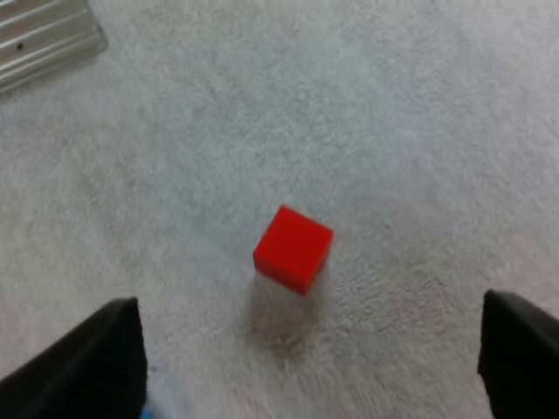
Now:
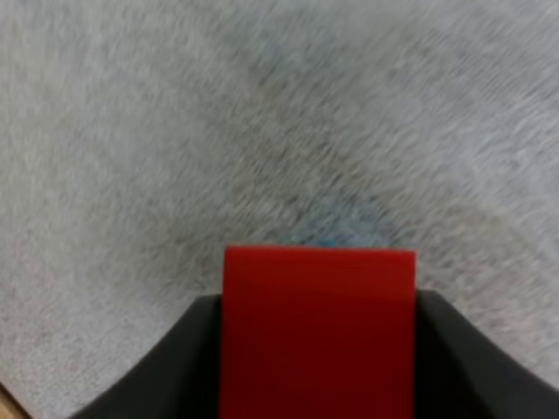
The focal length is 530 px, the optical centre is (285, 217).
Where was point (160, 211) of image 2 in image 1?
[16, 337]
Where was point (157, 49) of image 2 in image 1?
[56, 229]
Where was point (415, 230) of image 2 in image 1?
[186, 389]
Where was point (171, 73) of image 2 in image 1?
[59, 246]
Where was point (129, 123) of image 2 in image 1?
[19, 272]
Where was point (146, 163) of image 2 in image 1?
[20, 301]
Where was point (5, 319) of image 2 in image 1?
out of view
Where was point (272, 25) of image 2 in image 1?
[134, 230]
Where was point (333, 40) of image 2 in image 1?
[170, 248]
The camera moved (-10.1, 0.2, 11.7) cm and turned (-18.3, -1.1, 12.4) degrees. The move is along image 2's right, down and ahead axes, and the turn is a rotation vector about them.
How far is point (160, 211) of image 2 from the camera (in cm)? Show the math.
Same point in image 1: (16, 337)
Lens distortion: small
Without the rotation = (16, 337) rotated by (18.3, 1.1, -12.4) degrees = (51, 218)
Shift in x = 51 − 160 = -109 px
Pixels from centre = 51 − 285 = -234 px
Depth = (focal length × move right − pixels from centre × move ahead) / shift = (530 × (-10.1) − (-234) × 11.7) / (-109) = (-5353 − (-2737.8)) / (-109) = -2615.2 / (-109) = 24.0 cm
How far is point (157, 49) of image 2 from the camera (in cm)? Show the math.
Same point in image 1: (56, 229)
Lens distortion: small
Without the rotation = (56, 229) rotated by (18.3, 1.1, -12.4) degrees = (51, 107)
Shift in x = 51 − 157 = -106 px
Pixels from centre = 51 − 285 = -234 px
Depth = (focal length × move right − pixels from centre × move ahead) / shift = (530 × (-10.1) − (-234) × 11.7) / (-106) = (-5353 − (-2737.8)) / (-106) = -2615.2 / (-106) = 24.7 cm
